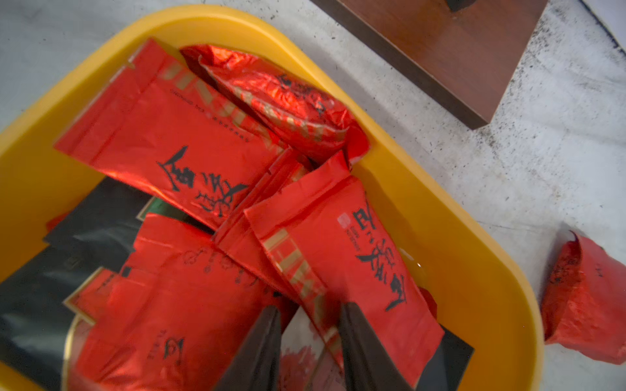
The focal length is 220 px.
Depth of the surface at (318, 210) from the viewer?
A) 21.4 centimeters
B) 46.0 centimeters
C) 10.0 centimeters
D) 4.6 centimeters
C

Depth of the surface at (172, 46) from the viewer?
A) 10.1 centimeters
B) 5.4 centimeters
A

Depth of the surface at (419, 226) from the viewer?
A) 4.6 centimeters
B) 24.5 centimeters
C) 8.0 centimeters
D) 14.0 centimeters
D

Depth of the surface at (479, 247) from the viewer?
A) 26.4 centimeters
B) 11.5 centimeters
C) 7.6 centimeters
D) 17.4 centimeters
B

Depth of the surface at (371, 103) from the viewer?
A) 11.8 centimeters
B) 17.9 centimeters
B

